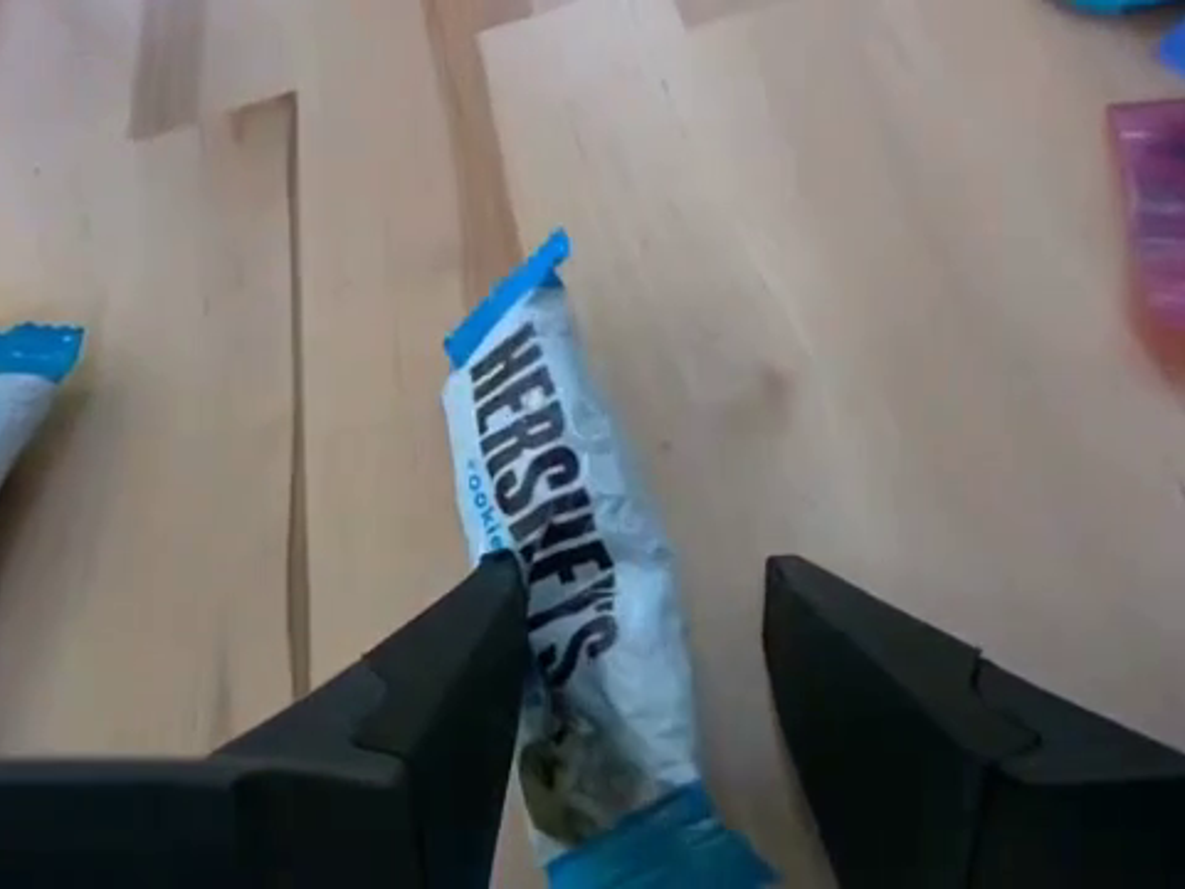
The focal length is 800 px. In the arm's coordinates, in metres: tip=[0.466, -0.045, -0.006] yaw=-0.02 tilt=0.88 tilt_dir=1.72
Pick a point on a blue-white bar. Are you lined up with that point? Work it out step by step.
Blue-white bar: pixel (564, 532)
Where the gripper would land if it went straight down: (648, 591)
Error right in the picture: about -0.008 m
Error up in the picture: about 0.001 m
Picture right, in the arm's axes = (cos(yaw), sin(yaw)) = (cos(-0.02), sin(-0.02)) = (1.000, -0.020)
Picture up, in the arm's axes = (-sin(yaw), cos(yaw)) = (0.020, 1.000)
Move = error right * picture right + error up * picture up = -0.008 * (1.000, -0.020) + 0.001 * (0.020, 1.000) = (-0.008, 0.001) m
Target = tip + move = (0.466, -0.045) + (-0.008, 0.001) = (0.458, -0.044) m
Distance to move = sqrt((-0.008)^2 + 0.001^2) = 0.008 m
Lined up (within 0.02 m)? 0.008 < 0.02, so yes
